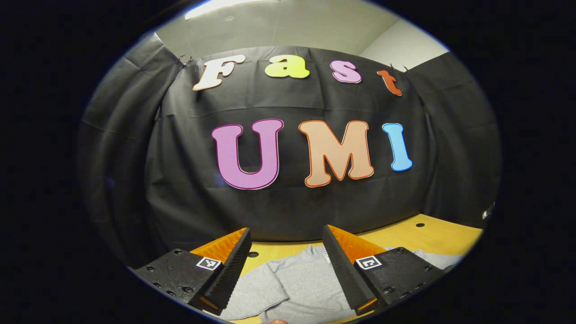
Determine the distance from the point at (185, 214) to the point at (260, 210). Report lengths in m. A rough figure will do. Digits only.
0.37

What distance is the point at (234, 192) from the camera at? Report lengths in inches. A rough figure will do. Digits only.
22

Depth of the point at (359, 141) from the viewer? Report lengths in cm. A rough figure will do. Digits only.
58

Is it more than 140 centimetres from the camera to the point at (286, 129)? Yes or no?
No

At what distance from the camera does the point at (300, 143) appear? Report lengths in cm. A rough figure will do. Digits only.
58

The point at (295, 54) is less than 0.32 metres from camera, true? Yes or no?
No

